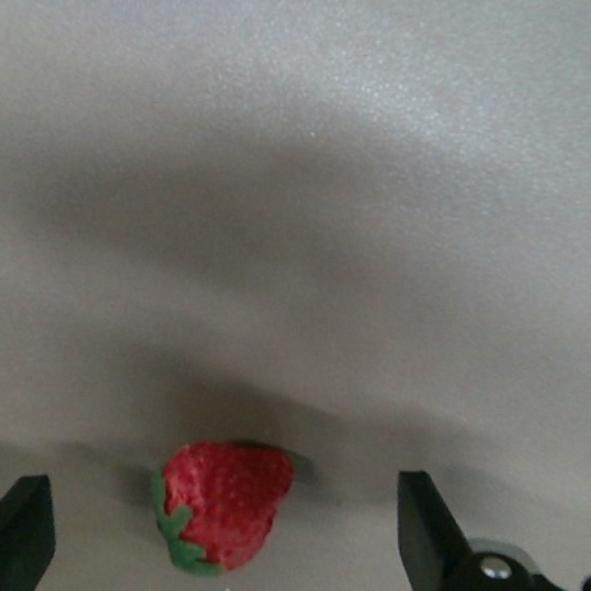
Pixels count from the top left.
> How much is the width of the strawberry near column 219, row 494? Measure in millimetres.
Best guess: 30 millimetres.
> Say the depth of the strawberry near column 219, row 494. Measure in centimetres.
The strawberry near column 219, row 494 sits about 14.0 centimetres away.
